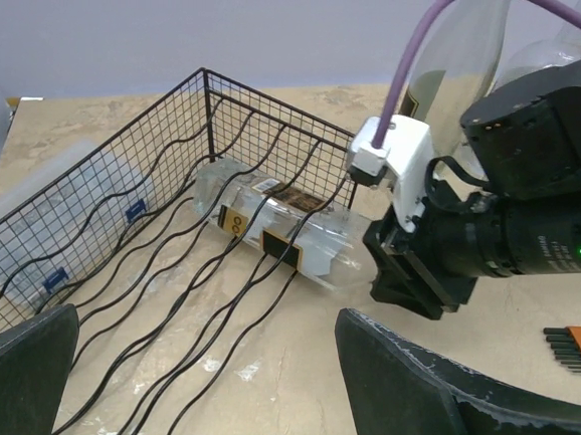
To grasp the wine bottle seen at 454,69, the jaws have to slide right.
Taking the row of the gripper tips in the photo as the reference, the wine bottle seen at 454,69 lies above it.
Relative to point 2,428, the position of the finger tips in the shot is higher.
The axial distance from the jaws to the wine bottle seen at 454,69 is 35 cm.
